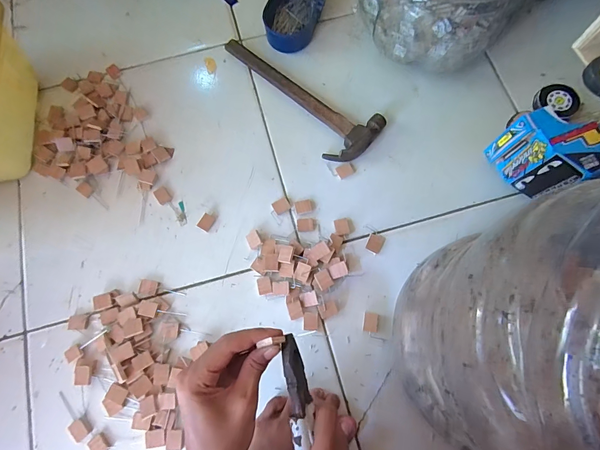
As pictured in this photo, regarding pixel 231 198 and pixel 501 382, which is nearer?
pixel 501 382

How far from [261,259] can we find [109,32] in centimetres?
50.9

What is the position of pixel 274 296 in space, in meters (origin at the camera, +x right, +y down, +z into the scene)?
(-0.035, 0.098, 0.468)

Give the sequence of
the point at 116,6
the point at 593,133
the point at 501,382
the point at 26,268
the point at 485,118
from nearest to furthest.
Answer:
the point at 501,382 → the point at 593,133 → the point at 26,268 → the point at 485,118 → the point at 116,6

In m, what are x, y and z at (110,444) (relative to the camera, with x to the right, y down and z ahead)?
(-0.240, 0.277, 0.428)

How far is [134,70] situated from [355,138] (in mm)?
400

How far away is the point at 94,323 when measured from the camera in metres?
0.467

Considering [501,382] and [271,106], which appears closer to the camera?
[501,382]

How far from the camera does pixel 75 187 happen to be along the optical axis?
52.0 centimetres

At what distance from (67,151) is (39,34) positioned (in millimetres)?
288

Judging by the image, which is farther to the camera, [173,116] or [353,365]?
[173,116]

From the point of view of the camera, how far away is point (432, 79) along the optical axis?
1.857 feet

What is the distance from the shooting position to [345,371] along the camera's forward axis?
0.449 m

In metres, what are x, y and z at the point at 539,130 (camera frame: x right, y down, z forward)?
(0.291, -0.115, 0.412)

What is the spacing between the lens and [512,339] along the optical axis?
18.4cm

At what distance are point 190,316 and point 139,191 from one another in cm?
20.5

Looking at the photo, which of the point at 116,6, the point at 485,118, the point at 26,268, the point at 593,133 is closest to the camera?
the point at 593,133

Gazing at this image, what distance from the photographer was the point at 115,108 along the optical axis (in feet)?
1.821

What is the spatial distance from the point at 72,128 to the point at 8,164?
0.102 metres

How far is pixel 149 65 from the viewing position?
1.934ft

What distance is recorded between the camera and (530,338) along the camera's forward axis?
6.89 inches

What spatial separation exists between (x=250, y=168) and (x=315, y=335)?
26.6 centimetres

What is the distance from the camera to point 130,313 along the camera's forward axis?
46.2 centimetres
